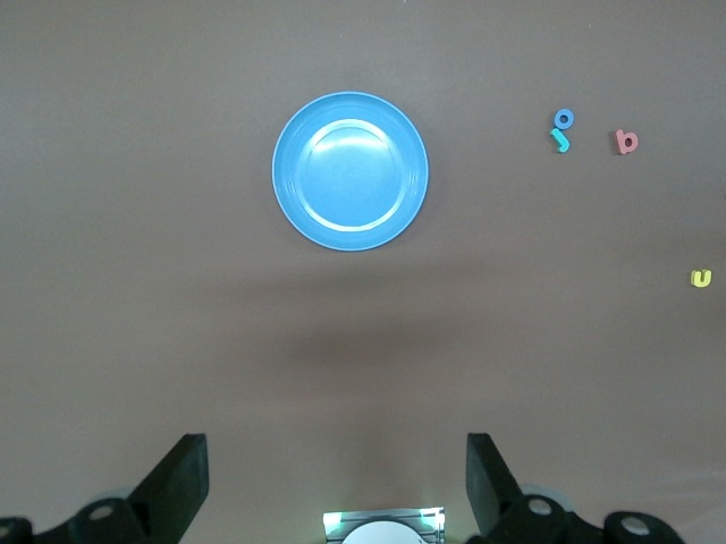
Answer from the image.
Q: Find the real distance, not the image one, between the blue plate @ (352, 170) and the spot at (641, 30). [millimeters]
A: around 401 mm
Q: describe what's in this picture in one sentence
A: a top-down view of a plain grayish-brown surface with a round blue plate and a few small colorful letter-shaped pieces off to the right, with the dark gripper fingers showing along the bottom edge.
Q: How far is the spot at (683, 349) from me, looking through this camera? [millimeters]
A: around 645 mm
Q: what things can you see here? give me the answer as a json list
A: ["blue plate", "blue ring-shaped letter piece", "light blue letter piece", "pinkish-red letter piece", "yellow u-shaped letter piece", "grayish-brown surface", "black gripper fingers", "white rounded object with a shiny clear edge at the bottom"]
